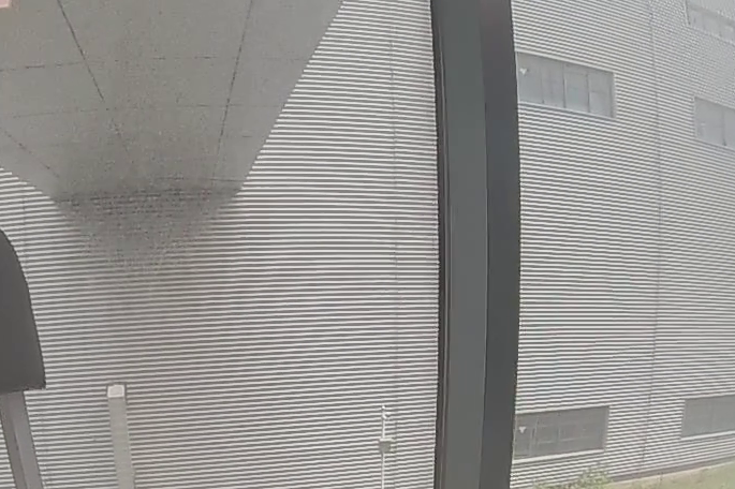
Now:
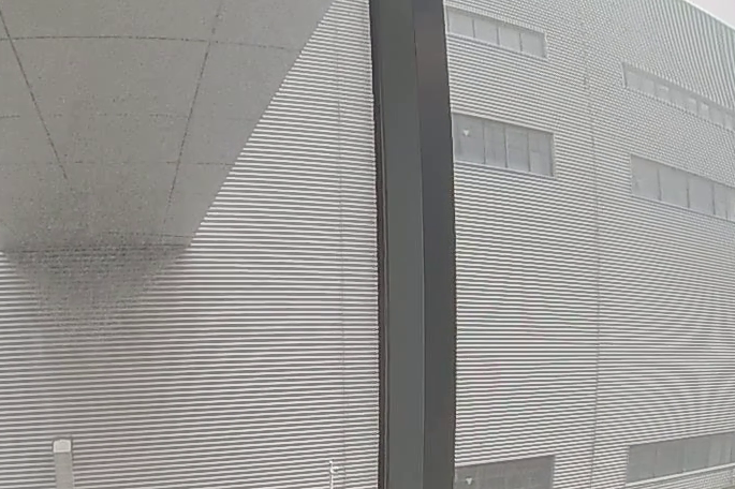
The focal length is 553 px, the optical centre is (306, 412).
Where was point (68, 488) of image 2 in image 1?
[122, 432]
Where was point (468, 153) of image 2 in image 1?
[526, 93]
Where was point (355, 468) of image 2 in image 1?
[407, 416]
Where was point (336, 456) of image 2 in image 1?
[388, 403]
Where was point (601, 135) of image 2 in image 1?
[664, 75]
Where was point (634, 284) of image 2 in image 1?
[698, 231]
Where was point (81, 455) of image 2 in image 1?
[135, 399]
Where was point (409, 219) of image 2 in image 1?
[467, 159]
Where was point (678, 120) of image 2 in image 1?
out of view
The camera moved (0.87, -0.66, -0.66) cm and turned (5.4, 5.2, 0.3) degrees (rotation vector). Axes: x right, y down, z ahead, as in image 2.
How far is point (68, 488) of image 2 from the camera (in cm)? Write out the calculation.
In image 1: (122, 432)
Lens distortion: too large to triangulate
Depth ≈ 92.3 cm
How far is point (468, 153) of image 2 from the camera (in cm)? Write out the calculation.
In image 1: (526, 93)
Lens distortion: too large to triangulate
Depth ≈ 103.2 cm
